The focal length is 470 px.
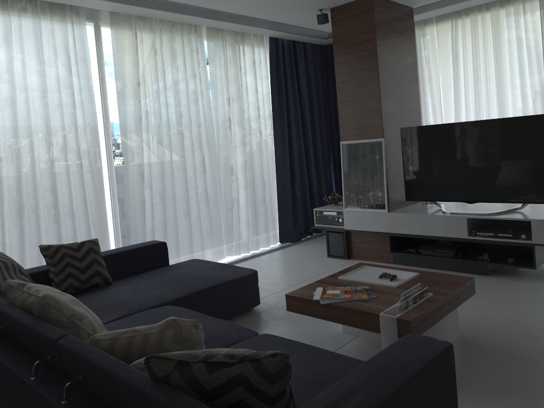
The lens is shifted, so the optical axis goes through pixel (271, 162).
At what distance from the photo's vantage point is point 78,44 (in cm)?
413

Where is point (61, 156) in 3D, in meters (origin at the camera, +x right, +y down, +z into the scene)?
(-1.79, -0.05, 3.99)

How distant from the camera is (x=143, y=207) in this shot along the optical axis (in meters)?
4.41

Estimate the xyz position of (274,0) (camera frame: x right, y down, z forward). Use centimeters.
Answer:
(2, -149, 431)

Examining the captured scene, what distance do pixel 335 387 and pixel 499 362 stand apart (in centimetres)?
152

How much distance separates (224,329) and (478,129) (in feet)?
9.12

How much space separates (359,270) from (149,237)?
7.36ft

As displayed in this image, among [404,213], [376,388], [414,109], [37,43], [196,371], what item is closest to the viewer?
[196,371]

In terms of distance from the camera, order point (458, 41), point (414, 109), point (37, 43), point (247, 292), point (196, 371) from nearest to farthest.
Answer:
point (196, 371)
point (247, 292)
point (37, 43)
point (414, 109)
point (458, 41)

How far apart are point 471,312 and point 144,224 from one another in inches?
113

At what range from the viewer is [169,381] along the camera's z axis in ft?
4.13

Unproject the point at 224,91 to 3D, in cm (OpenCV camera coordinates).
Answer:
(-52, -78, 521)

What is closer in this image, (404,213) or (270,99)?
(404,213)

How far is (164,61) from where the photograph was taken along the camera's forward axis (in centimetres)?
473

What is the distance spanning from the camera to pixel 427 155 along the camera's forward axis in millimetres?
4305

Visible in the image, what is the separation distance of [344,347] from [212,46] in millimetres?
3517

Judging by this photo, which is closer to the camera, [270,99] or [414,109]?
[414,109]

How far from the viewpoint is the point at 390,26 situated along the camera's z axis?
4597 mm

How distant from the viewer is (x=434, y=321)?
7.86 ft

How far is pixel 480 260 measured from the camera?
390cm

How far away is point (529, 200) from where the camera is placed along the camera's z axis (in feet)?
12.3

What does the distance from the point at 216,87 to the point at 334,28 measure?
1.41 m

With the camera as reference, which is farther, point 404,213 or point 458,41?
point 458,41
